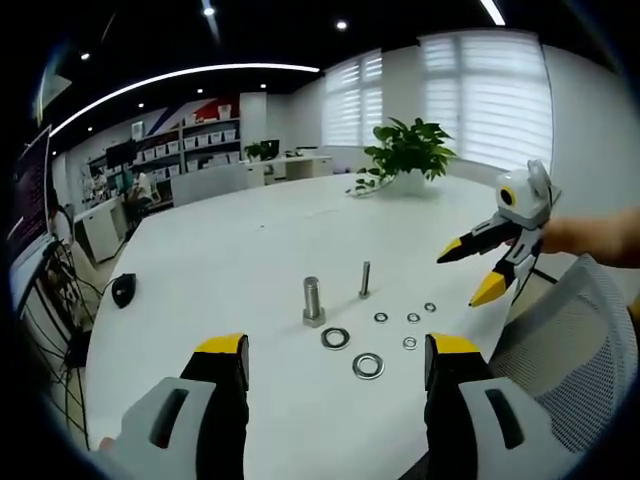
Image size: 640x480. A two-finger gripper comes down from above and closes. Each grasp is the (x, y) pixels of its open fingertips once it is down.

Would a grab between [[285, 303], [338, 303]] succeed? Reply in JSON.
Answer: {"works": true}

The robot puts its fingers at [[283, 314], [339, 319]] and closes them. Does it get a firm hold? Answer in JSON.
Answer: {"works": false, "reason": "misses"}

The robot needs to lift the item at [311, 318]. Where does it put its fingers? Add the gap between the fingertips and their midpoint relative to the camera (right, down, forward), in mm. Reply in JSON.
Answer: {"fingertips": [[294, 297], [332, 302]], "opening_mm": 49, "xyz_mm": [-21, 69, 259]}

